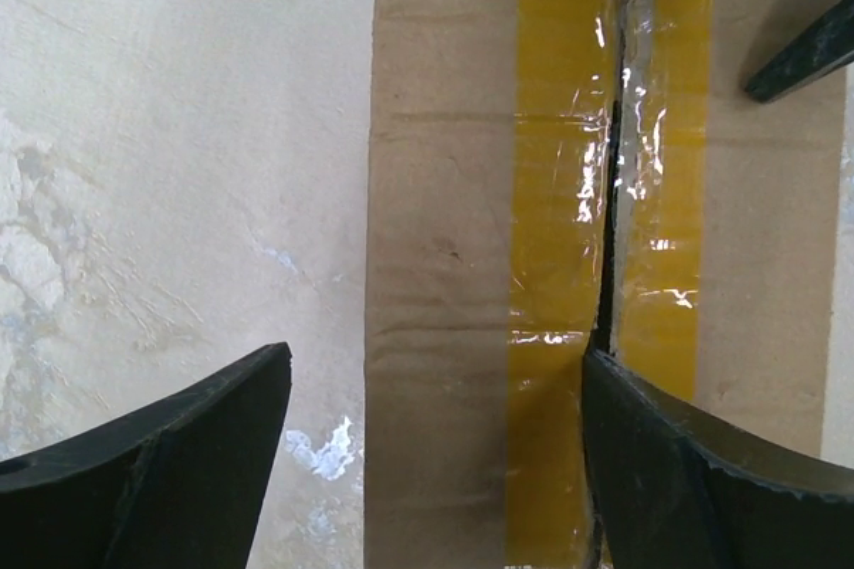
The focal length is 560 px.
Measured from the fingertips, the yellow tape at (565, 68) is 80 mm away.
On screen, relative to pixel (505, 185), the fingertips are lower.
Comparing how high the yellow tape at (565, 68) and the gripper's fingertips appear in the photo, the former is higher.
